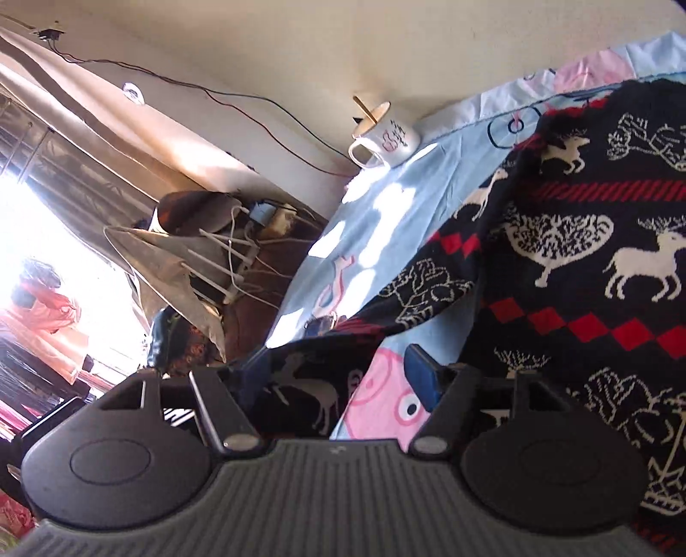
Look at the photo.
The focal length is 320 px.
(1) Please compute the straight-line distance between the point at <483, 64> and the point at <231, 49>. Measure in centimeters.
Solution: 48.9 centimeters.
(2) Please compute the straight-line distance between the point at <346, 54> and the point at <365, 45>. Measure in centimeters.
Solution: 4.6 centimeters.
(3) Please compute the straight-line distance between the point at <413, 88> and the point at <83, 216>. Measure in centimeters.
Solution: 194.6 centimeters.
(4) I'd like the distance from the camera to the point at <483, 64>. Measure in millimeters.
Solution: 349 millimeters.
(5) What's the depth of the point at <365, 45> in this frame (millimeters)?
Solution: 414 millimeters.
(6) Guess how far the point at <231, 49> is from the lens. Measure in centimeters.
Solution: 50.8 centimeters.
